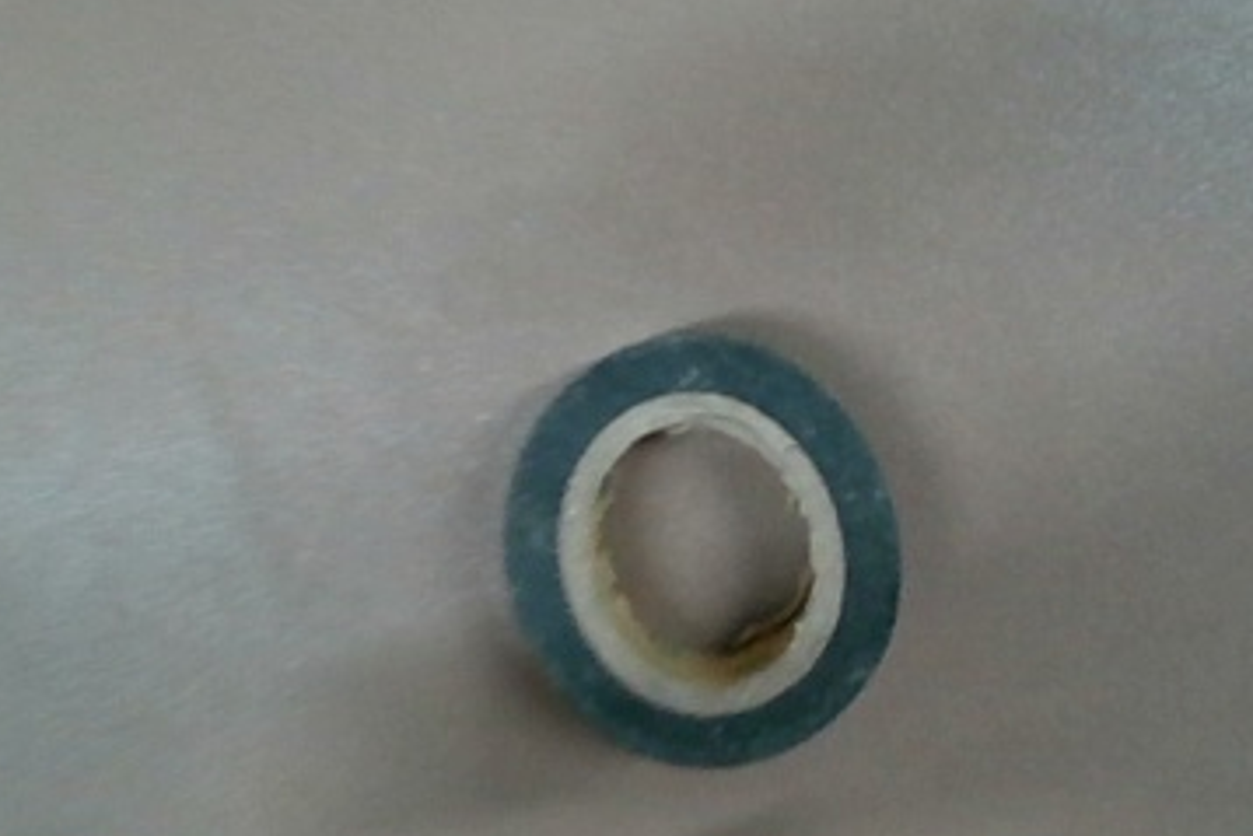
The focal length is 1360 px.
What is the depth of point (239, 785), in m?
0.19
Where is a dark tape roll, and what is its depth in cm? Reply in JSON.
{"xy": [736, 704], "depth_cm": 17.5}
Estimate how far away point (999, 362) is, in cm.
18.2
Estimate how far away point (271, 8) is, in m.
0.18
